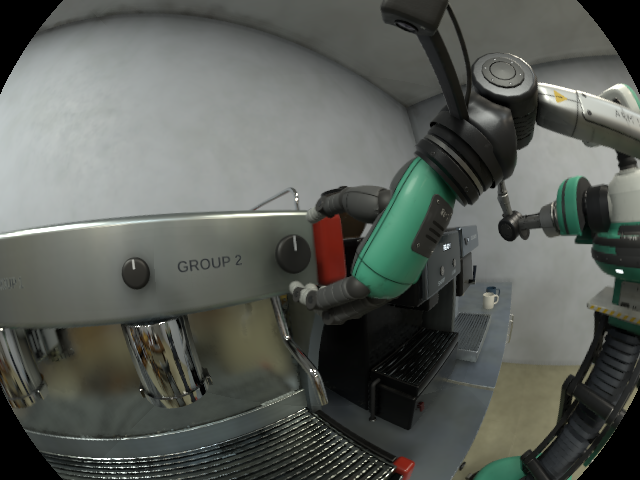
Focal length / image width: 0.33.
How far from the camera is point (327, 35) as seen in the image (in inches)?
37.51

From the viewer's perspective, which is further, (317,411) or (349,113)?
(349,113)

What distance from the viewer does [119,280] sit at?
0.132 m

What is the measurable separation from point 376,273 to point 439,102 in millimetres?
2346

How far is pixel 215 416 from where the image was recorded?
0.249m

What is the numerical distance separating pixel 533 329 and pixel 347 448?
202.9 cm

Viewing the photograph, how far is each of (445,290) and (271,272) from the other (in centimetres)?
62.6

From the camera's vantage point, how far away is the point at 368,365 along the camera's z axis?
483 millimetres

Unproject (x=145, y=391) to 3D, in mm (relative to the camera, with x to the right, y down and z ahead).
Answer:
(-194, 168, 134)

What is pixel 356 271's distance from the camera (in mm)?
131

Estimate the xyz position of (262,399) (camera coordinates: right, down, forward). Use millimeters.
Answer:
(-108, 301, 311)

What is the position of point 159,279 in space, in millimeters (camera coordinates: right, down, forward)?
(-152, 37, 158)

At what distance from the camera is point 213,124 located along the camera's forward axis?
0.714 meters

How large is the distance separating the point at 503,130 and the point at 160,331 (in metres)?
0.306

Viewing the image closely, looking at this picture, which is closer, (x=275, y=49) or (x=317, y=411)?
(x=317, y=411)

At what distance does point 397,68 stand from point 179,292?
2017 mm

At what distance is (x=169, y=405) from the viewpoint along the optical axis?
13.2 cm

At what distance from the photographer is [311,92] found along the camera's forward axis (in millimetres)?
1059

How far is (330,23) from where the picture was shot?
33.17 inches

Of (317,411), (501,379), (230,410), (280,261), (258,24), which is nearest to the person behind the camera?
(280,261)

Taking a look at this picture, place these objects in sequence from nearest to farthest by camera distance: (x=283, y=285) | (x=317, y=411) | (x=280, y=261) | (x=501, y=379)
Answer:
(x=280, y=261) < (x=283, y=285) < (x=317, y=411) < (x=501, y=379)

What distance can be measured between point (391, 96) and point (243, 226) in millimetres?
2213

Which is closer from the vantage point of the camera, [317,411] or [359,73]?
[317,411]
